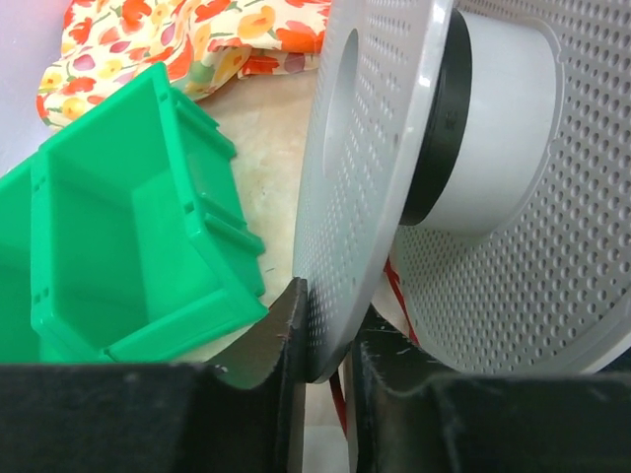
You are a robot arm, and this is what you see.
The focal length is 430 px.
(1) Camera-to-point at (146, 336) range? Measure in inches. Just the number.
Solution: 10.4
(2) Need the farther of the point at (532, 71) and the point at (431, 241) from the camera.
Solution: point at (431, 241)
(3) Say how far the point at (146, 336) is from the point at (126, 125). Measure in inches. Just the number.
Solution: 6.1
